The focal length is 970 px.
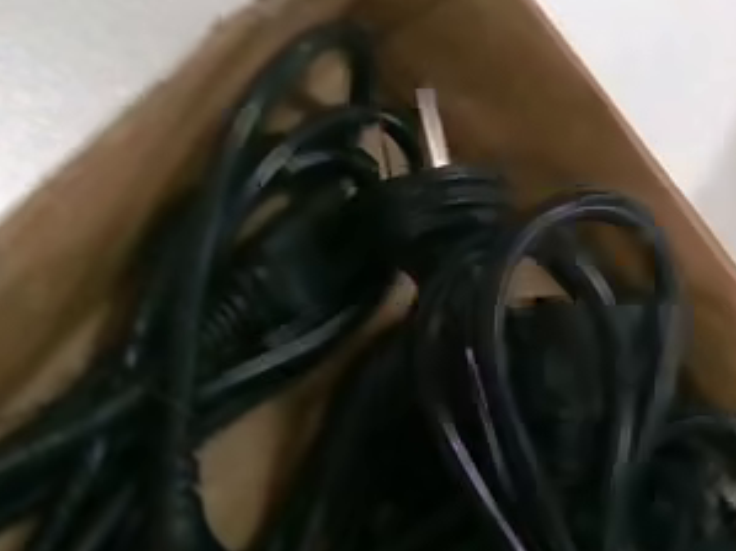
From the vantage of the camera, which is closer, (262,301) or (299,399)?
(262,301)

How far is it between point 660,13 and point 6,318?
25.7 centimetres

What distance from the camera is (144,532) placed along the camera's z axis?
0.192m

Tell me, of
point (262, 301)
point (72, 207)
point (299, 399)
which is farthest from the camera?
point (299, 399)

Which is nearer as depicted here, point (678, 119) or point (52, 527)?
point (52, 527)

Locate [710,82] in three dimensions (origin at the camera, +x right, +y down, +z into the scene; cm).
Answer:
(12.9, -7.3, 35.4)

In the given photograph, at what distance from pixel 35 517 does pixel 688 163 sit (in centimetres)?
24.6

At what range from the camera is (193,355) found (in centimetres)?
20.3

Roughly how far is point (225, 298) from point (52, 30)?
78mm

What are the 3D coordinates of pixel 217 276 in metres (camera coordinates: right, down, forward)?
(-0.032, 0.000, 0.214)

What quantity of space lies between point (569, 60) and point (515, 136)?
2.9cm

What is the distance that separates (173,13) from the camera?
0.253 meters

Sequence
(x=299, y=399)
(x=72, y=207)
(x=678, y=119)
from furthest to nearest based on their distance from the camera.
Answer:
(x=678, y=119), (x=299, y=399), (x=72, y=207)

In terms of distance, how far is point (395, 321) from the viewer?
0.814 feet

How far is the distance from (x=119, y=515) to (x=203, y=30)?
0.125 m

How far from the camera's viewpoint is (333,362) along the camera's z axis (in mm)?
246

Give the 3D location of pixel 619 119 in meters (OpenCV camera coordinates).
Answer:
(0.064, -0.040, 0.241)

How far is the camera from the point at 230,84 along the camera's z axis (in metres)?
0.214

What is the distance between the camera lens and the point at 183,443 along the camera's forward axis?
19.8 centimetres

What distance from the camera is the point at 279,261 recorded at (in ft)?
0.729

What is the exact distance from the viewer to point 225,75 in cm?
21.1

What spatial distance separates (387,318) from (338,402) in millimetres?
24
